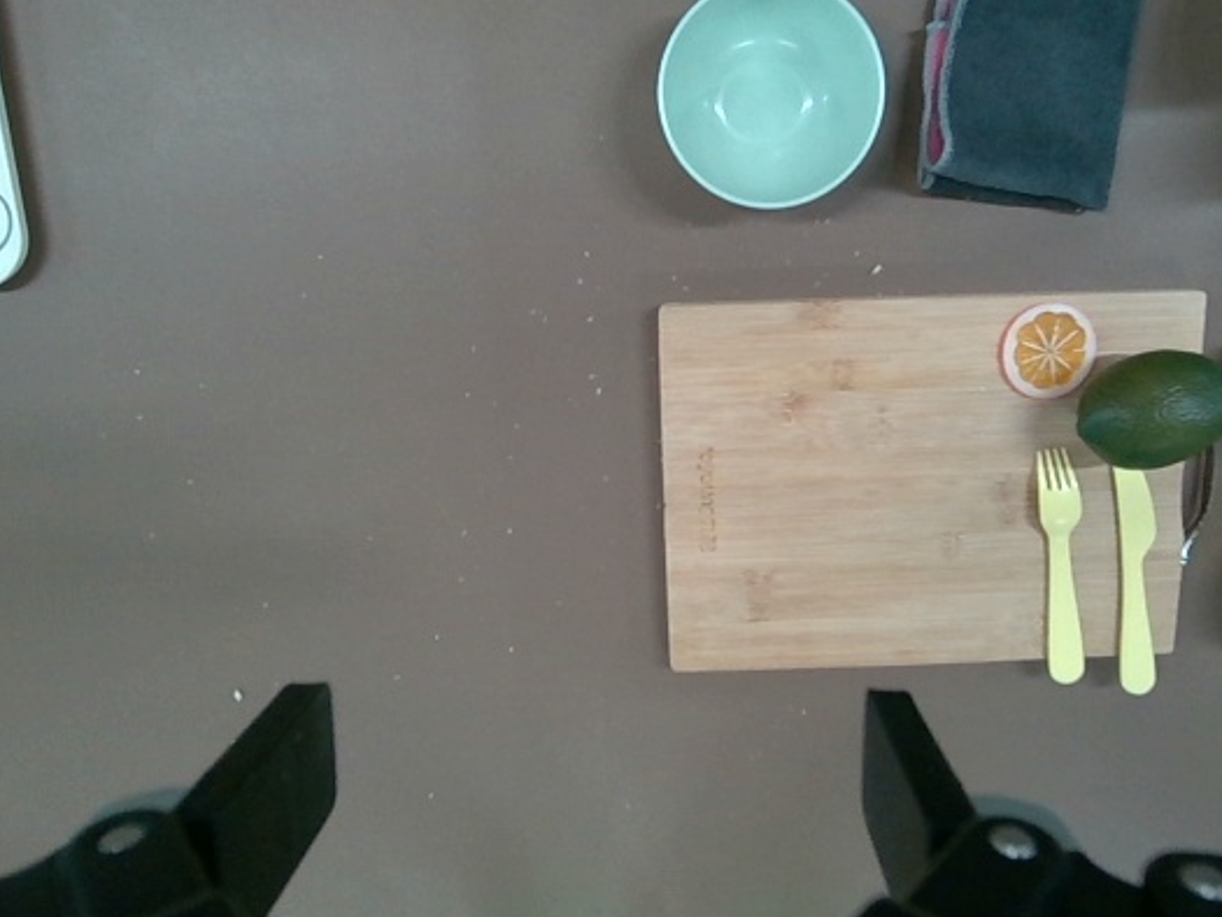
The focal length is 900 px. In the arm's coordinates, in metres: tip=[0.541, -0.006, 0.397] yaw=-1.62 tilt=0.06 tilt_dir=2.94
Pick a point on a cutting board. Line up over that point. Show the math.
Cutting board: at (850, 443)
Spot straight below the gripper: (648, 367)
Gap right in the image ≈ 0.122 m
Gap up in the image ≈ -0.047 m
Image right, in the arm's axes = (cos(yaw), sin(yaw)) = (cos(-1.62), sin(-1.62)) = (-0.049, -0.999)
Image up, in the arm's axes = (-sin(yaw), cos(yaw)) = (0.999, -0.049)
Move = gap right × image right + gap up × image up = 0.122 × (-0.049, -0.999) + (-0.047) × (0.999, -0.049) = (-0.053, -0.120) m
Target = tip + move = (0.541, -0.006) + (-0.053, -0.120) = (0.488, -0.126) m
Length of the move = √((-0.053)² + (-0.120)²) = 0.131 m
Lined up to begin with (within 0.02 m)? 0.131 ≥ 0.02, so no
